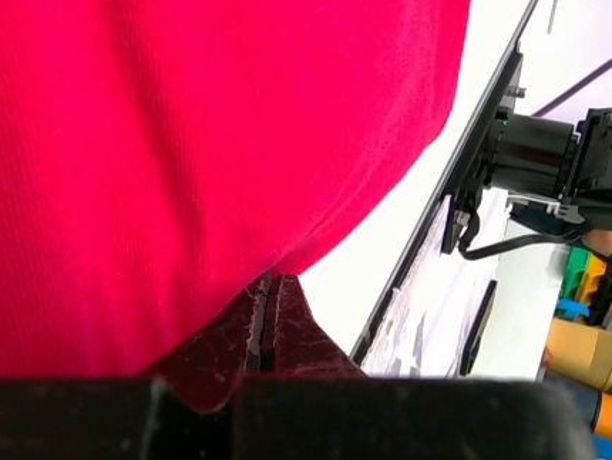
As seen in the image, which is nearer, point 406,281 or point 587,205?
point 406,281

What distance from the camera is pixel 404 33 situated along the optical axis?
20.6 cm

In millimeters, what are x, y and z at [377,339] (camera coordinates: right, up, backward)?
(38, -58, -299)

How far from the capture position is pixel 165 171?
0.116 metres

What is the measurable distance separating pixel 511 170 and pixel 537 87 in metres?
0.347

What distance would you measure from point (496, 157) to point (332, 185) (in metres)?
0.305

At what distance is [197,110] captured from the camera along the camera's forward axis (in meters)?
0.117

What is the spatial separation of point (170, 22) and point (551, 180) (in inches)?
15.41

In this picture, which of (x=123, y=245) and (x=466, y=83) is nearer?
(x=123, y=245)

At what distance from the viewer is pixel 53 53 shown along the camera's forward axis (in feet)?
0.276

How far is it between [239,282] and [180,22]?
0.068 meters

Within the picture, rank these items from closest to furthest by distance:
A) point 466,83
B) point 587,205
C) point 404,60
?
point 404,60 → point 466,83 → point 587,205

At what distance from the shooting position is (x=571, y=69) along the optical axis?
0.695m

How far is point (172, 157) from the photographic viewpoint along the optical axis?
116 millimetres

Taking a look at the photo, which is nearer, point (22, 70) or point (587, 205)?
point (22, 70)

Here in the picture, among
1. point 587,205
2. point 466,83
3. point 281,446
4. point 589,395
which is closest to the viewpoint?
point 281,446

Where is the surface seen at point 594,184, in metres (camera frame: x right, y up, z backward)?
(0.205, 0.032, -0.399)

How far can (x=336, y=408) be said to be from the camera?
0.111ft

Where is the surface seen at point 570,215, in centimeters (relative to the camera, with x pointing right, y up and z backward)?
(20.4, 1.1, -43.5)

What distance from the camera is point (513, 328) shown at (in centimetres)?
238.7

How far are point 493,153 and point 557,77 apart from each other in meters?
0.348

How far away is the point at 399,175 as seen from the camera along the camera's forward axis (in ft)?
0.868

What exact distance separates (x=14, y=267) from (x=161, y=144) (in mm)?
38
